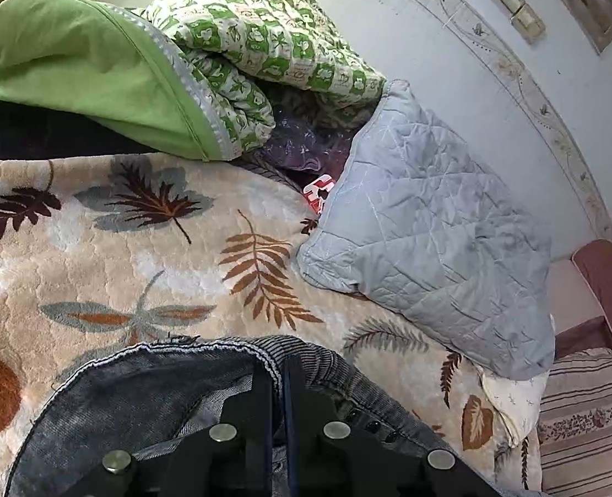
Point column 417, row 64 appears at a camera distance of 72.2 centimeters.
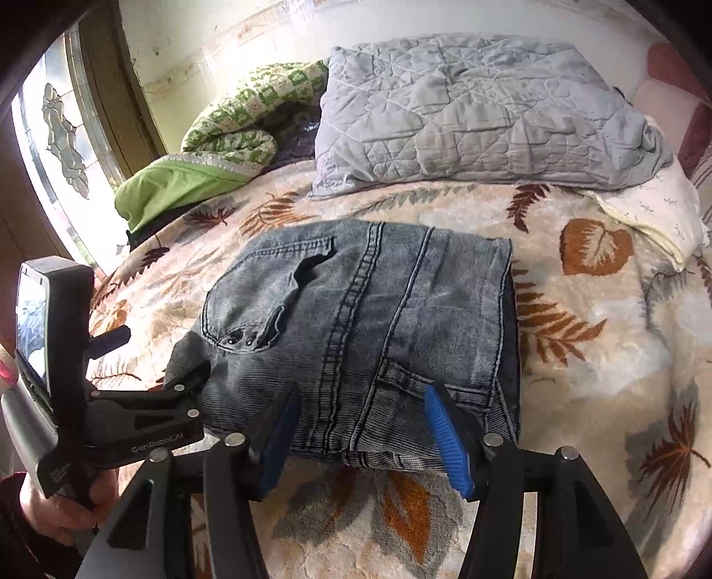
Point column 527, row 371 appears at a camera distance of 16.5 centimeters.
